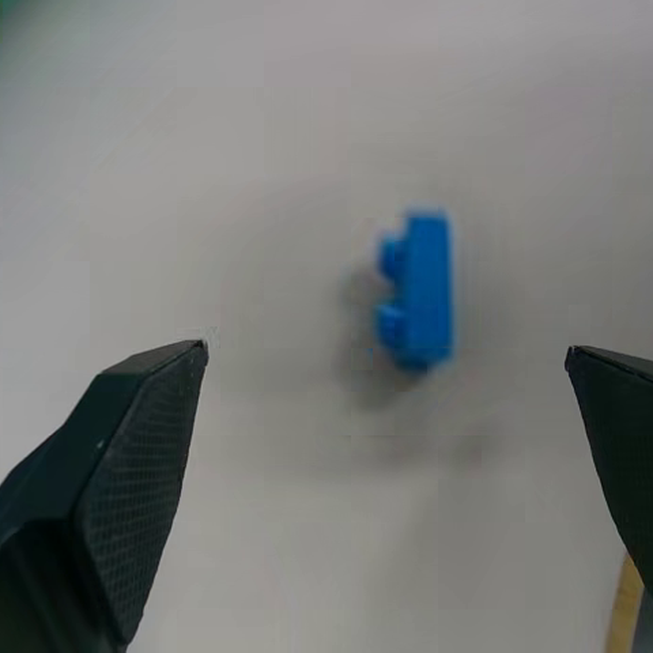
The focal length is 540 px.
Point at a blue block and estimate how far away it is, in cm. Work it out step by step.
Position in the image: (416, 289)
Endpoints: (414, 211), (414, 370)
Span in pixels = 370 - 211 = 159 px
Actual span: about 3.7 cm
Depth = focal length * actual span / span in pixels = 540 * 3.7 / 159 = 12.6 cm
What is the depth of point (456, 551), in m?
0.111
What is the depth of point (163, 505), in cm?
7.8
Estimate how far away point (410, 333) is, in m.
0.116
